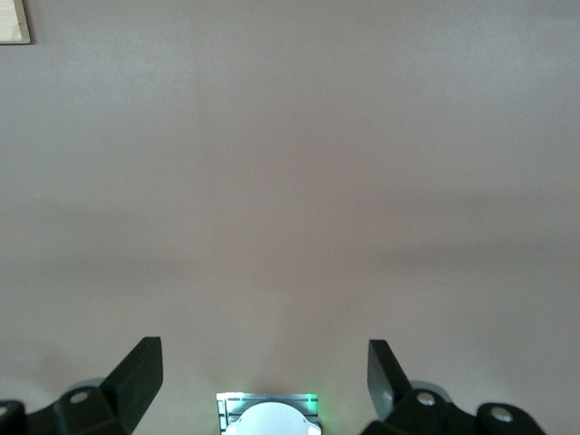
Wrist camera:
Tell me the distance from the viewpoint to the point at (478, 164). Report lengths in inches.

Approx. 21.3 inches

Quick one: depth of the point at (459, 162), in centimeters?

Approx. 54.1 centimeters

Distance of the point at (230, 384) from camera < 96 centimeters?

Yes

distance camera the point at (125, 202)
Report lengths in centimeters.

Approx. 57.7 centimeters

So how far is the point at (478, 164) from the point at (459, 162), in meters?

Approx. 0.028 meters

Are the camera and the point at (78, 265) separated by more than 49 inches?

No

